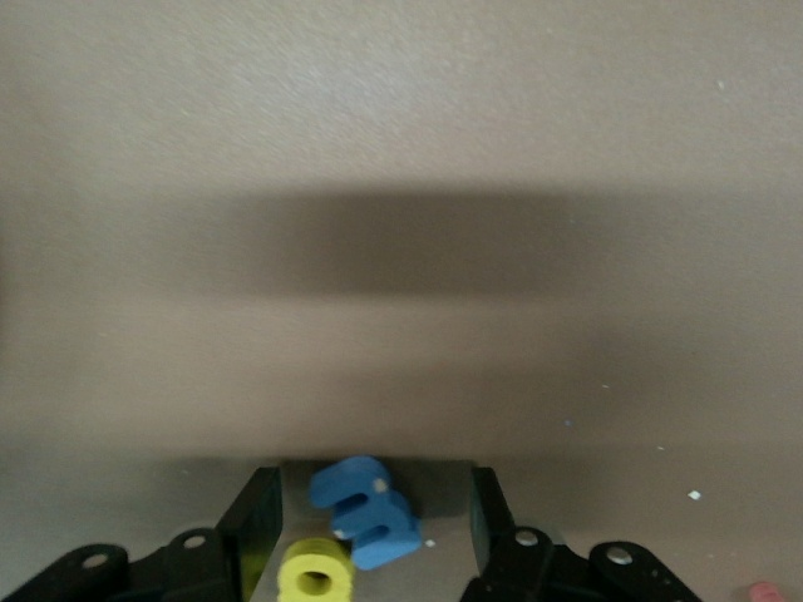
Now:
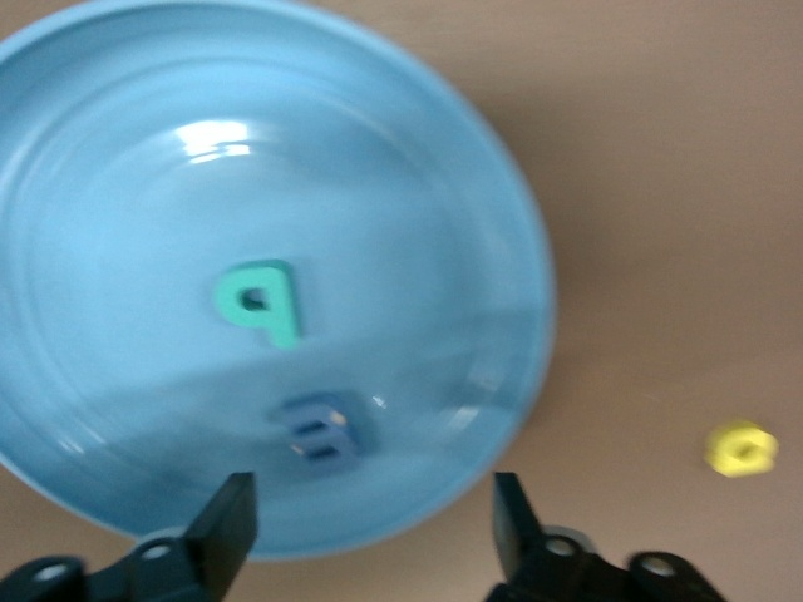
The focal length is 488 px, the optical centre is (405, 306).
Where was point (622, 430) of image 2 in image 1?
[140, 508]
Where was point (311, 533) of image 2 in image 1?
out of view
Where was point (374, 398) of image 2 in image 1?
out of view
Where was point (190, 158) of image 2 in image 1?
out of view
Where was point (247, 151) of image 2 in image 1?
out of view
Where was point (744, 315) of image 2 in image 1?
[296, 384]
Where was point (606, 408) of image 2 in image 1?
[112, 469]
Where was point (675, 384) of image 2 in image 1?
[208, 460]
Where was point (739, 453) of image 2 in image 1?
[312, 583]
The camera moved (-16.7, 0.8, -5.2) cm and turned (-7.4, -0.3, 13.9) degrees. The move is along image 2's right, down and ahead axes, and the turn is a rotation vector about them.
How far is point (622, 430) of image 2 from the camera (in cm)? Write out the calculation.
Same point in image 1: (140, 508)
Lens distortion: small
With the camera's turn undone = (140, 508) rotated by (7.4, 0.3, -13.9) degrees = (202, 491)
Parallax in x = 202 - 622 = -420 px
Pixels from centre = 202 - 405 = -203 px
Depth = (focal length * move right - pixels from centre * move ahead) / parallax = (488 * (-16.7) - (-203) * (-5.2)) / (-420) = (-8149.6 - 1055.6) / (-420) = -9205.2 / (-420) = 21.9 cm
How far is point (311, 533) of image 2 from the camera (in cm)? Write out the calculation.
Same point in image 1: out of view, so can't triangulate
Depth: about 19.9 cm
